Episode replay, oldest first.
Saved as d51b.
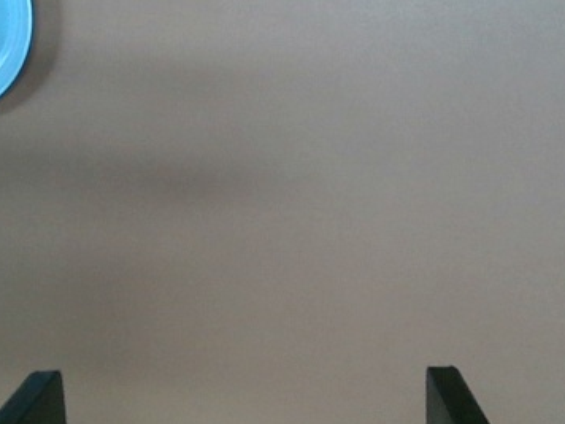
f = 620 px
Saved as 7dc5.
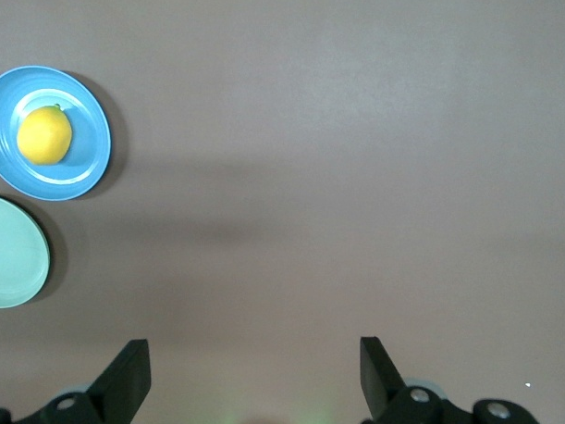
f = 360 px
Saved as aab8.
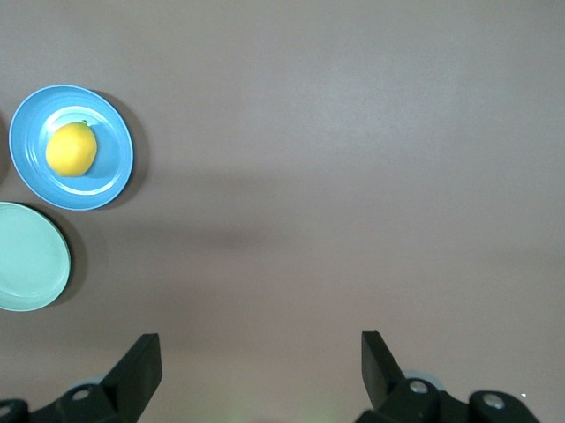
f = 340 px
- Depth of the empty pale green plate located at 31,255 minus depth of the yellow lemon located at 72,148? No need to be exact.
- Behind the yellow lemon located at 72,148, at a greater camera distance, sits the empty pale green plate located at 31,255, by 9 cm.
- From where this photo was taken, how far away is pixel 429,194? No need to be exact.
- The photo places pixel 429,194 at a depth of 57 cm.
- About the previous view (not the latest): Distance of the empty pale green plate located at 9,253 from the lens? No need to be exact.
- From where the picture was taken, the empty pale green plate located at 9,253 is about 60 cm away.
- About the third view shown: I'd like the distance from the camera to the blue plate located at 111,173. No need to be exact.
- The blue plate located at 111,173 is at a depth of 57 cm.
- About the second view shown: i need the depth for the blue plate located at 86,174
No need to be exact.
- In camera coordinates, the blue plate located at 86,174 has a depth of 56 cm.
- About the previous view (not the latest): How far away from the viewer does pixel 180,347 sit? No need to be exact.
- Pixel 180,347 sits 64 cm from the camera.
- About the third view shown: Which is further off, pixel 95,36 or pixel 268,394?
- Between pixel 95,36 and pixel 268,394, the object deeper in the scene is pixel 268,394.
